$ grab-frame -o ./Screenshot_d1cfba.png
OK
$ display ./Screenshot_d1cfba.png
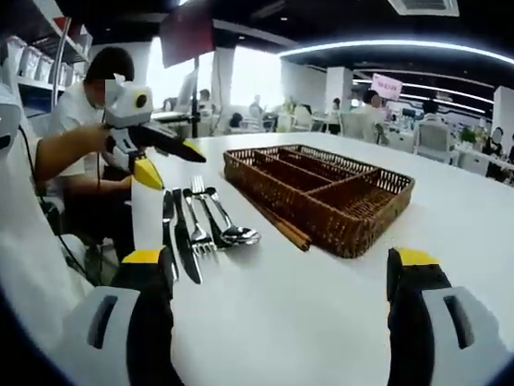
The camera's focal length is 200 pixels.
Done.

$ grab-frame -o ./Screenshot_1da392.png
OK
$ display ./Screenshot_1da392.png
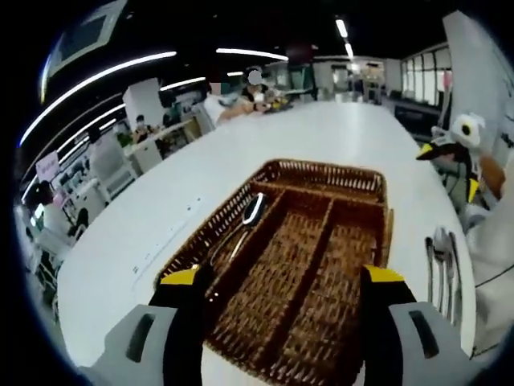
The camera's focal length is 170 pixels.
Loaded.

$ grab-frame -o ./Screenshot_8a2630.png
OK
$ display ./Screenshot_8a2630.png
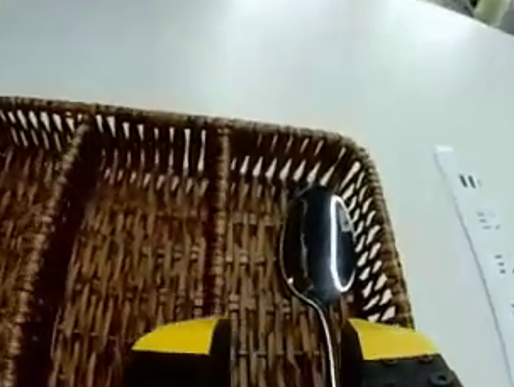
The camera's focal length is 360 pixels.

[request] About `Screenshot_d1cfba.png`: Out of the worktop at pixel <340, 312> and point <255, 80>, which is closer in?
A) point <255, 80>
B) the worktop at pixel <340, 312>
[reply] B
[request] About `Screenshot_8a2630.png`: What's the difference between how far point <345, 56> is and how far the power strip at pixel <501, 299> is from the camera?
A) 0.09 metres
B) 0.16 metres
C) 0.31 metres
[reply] B
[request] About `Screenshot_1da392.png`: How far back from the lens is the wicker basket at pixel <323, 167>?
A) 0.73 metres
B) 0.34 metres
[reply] B
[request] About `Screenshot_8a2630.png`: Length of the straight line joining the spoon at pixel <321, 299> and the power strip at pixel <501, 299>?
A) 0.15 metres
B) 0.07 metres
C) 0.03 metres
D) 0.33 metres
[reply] A
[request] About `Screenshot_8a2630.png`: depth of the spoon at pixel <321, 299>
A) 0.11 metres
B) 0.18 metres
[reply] B
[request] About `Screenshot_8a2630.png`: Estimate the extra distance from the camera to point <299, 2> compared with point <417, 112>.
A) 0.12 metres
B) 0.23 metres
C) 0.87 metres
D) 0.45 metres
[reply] A
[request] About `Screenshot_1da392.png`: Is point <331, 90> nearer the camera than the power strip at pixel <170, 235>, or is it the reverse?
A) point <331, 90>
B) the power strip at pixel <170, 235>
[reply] B
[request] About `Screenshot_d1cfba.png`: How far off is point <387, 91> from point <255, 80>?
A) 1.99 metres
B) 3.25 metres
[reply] B
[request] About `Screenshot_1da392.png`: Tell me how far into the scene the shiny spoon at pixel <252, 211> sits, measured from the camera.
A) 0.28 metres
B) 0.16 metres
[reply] A
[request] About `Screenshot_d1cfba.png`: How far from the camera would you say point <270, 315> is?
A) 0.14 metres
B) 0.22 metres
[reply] A
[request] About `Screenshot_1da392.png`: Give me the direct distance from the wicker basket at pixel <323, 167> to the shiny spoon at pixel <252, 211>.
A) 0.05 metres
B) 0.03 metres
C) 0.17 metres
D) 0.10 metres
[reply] C
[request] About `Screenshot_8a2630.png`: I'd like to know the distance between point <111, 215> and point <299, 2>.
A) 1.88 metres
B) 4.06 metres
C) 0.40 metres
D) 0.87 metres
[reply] C
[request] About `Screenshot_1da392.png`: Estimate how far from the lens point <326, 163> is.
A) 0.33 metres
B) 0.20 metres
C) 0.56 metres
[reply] A
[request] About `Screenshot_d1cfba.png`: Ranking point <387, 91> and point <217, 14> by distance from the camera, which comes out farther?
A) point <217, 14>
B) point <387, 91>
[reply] A
